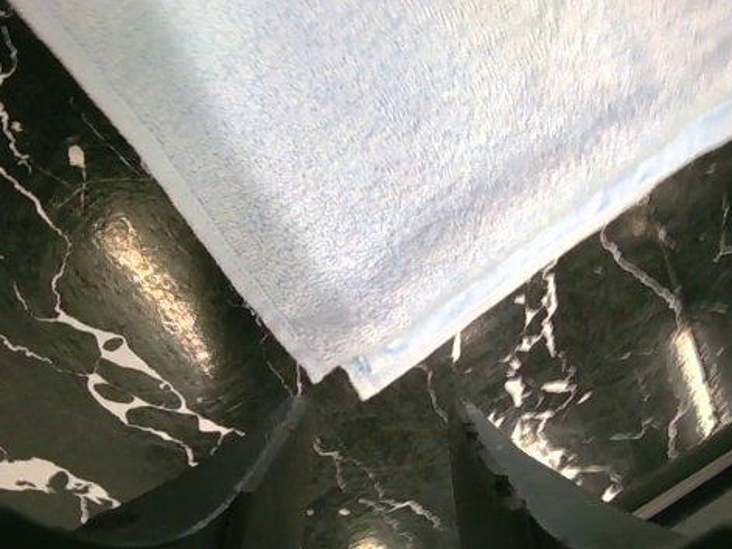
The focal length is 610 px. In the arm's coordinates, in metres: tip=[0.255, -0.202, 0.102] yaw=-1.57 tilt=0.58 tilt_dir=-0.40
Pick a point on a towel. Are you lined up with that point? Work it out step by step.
Towel: pixel (383, 136)
Spot straight below the gripper: (322, 311)
Error right in the picture ≈ 0.019 m
Error up in the picture ≈ 0.065 m
Picture right, in the arm's axes = (cos(yaw), sin(yaw)) = (cos(-1.57), sin(-1.57)) = (0.001, -1.000)
Picture up, in the arm's axes = (-sin(yaw), cos(yaw)) = (1.000, 0.001)
Move = error right × picture right + error up × picture up = 0.019 × (0.001, -1.000) + 0.065 × (1.000, 0.001) = (0.065, -0.019) m
New position = tip + move = (0.255, -0.202) + (0.065, -0.019) = (0.320, -0.221) m
Length of the move = √(0.065² + (-0.019)²) = 0.068 m
Lined up (within 0.02 m)? 0.068 ≥ 0.02, so no
